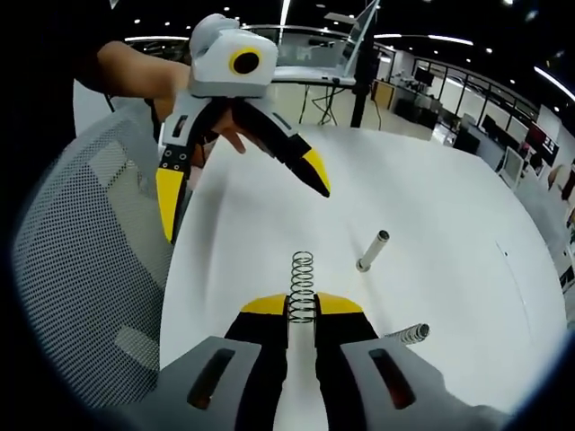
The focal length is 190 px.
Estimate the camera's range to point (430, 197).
Looks like 30.3cm.
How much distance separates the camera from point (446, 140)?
321.1cm.
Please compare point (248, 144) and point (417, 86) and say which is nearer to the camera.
Pretty sure it's point (248, 144).
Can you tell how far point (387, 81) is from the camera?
About 382.4cm.
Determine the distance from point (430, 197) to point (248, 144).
It's about 39.4cm.
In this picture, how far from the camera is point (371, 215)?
Roughly 25.5cm from the viewpoint.
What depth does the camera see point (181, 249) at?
That's 19.5cm.
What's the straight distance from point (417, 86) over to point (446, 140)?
Just about 155.4cm.
